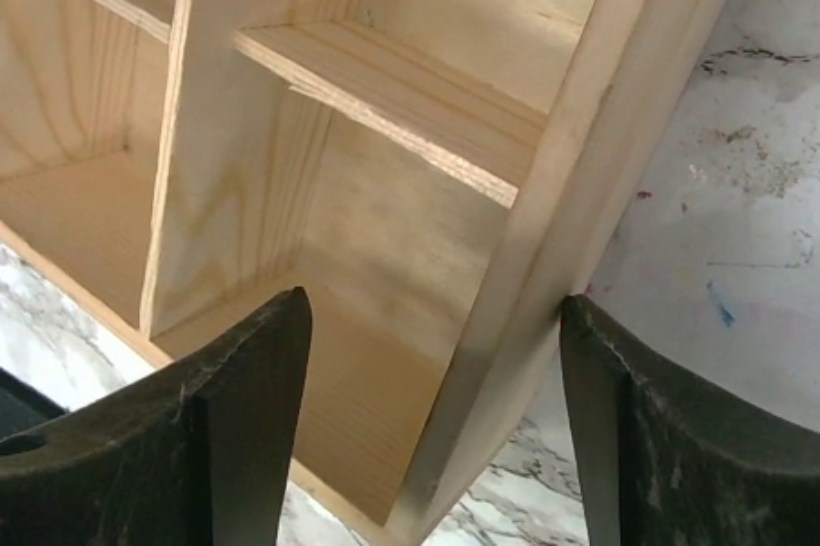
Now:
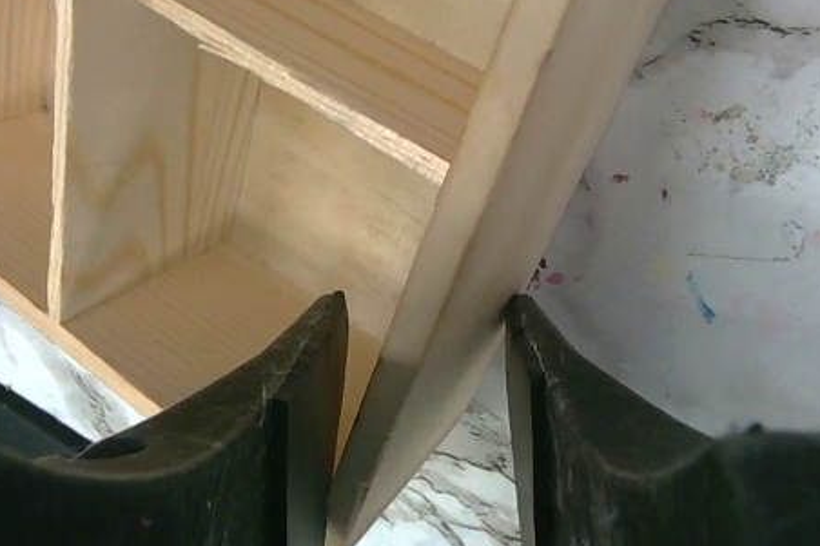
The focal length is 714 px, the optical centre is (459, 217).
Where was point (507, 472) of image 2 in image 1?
[543, 478]
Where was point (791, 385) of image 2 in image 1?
[807, 384]
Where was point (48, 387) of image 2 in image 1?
hidden
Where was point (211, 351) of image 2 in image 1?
hidden
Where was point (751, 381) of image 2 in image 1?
[770, 382]
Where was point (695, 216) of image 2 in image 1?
[713, 228]
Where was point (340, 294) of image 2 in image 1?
moved
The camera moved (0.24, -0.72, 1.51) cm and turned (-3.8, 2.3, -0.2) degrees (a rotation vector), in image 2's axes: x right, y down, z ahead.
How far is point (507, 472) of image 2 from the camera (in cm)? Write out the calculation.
Match in image 1: (543, 478)
Lens distortion: small
Corrected for the turn = (543, 478) rotated by (3.8, -2.3, 0.2) degrees = (512, 425)
Disparity in y = 425 - 472 = -47 px
Pixels from centre = 425 - 217 = 208 px
Depth = (focal length * move down - pixels from centre * move ahead) / disparity = (714 * (-0.72) - 208 * 1.51) / (-47) = (-514.08 - 314.08) / (-47) = -828.16 / (-47) = 17.6 cm
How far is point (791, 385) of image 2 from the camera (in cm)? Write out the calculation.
Match in image 1: (807, 384)
Lens distortion: small
Corrected for the turn = (807, 384) rotated by (3.8, -2.3, 0.2) degrees = (767, 333)
Disparity in y = 333 - 385 = -52 px
Pixels from centre = 333 - 217 = 116 px
Depth = (focal length * move down - pixels from centre * move ahead) / disparity = (714 * (-0.72) - 116 * 1.51) / (-52) = (-514.08 - 175.16) / (-52) = -689.24 / (-52) = 13.3 cm
